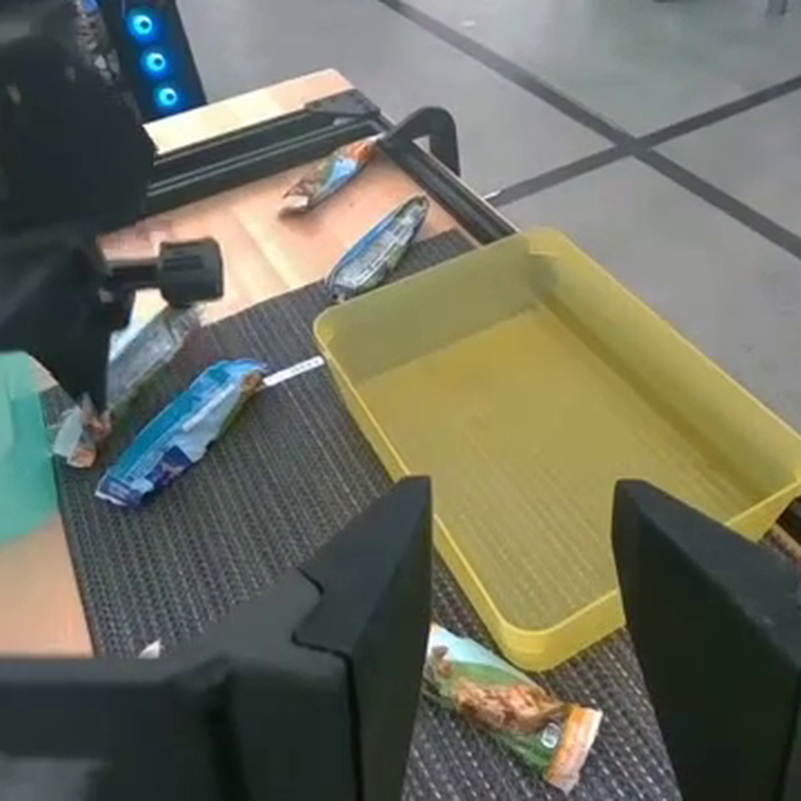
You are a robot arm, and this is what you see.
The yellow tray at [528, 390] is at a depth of 49.2 cm.
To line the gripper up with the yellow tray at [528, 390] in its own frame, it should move 3.9 cm right and 11.4 cm down.
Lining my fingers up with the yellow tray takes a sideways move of 3.9 cm right.
